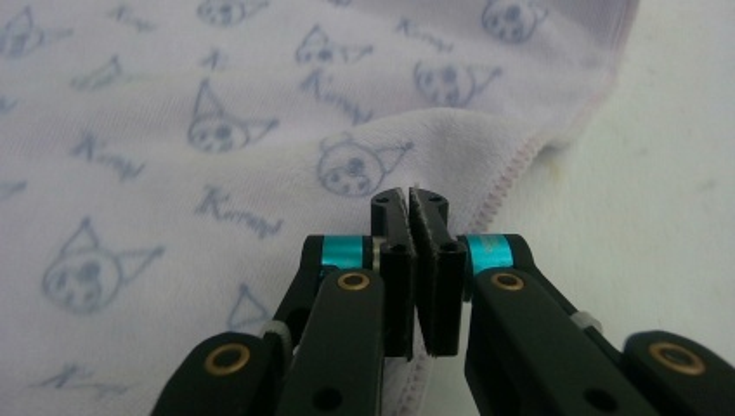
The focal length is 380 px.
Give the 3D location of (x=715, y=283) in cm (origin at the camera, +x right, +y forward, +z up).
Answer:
(10.6, 11.4, -2.3)

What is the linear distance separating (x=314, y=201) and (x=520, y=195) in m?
0.066

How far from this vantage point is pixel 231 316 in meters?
0.089

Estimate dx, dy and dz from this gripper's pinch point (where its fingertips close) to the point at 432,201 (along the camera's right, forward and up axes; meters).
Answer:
(0.007, -0.020, 0.008)

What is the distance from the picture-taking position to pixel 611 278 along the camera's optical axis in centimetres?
11.3

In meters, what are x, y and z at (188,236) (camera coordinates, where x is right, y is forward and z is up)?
(-0.046, 0.097, -0.008)

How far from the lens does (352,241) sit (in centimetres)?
8.2

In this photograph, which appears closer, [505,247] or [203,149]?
[505,247]

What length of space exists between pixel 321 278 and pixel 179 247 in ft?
0.144

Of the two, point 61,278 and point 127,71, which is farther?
point 127,71

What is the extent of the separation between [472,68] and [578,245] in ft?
0.239

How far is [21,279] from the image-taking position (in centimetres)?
9.1

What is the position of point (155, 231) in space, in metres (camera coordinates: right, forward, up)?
(-0.055, 0.098, -0.006)

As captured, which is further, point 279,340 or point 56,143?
point 56,143

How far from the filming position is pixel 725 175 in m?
0.134

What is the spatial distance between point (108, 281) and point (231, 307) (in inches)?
1.24

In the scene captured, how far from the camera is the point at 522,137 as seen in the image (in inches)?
4.48

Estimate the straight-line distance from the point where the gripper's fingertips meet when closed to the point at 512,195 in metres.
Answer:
0.037

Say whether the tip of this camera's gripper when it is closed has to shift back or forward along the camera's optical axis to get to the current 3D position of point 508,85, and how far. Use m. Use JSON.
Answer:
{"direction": "forward", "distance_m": 0.023}

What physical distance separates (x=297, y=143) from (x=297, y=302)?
0.203 ft

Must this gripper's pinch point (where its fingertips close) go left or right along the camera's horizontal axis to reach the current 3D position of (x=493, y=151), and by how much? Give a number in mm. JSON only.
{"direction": "right", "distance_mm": 28}

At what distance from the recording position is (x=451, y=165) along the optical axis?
0.110m

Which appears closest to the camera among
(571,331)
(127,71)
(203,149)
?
(571,331)

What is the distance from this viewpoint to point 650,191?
0.424 feet

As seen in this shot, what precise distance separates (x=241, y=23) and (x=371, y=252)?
0.432 feet

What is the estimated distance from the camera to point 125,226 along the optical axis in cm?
9.8

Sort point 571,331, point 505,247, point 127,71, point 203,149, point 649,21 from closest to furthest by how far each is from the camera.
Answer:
point 571,331 → point 505,247 → point 203,149 → point 127,71 → point 649,21
